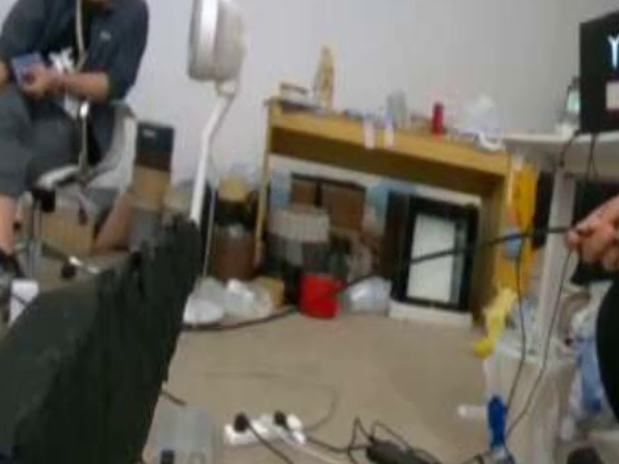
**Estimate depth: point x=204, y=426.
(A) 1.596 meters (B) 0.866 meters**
A

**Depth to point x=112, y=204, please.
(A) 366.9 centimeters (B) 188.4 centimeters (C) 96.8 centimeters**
A

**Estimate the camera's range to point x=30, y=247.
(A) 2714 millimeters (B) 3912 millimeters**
A

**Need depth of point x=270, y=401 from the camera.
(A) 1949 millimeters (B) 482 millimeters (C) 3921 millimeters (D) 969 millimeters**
A

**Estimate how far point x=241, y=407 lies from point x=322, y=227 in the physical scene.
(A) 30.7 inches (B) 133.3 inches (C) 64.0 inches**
C

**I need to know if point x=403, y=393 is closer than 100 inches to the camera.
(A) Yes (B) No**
A

